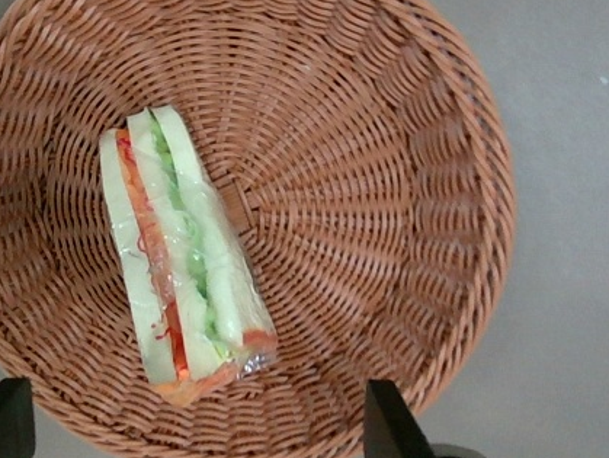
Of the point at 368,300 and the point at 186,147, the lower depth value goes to the point at 186,147.
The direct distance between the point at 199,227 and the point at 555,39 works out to 22.2 cm.
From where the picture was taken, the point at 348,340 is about 34.1 cm away.
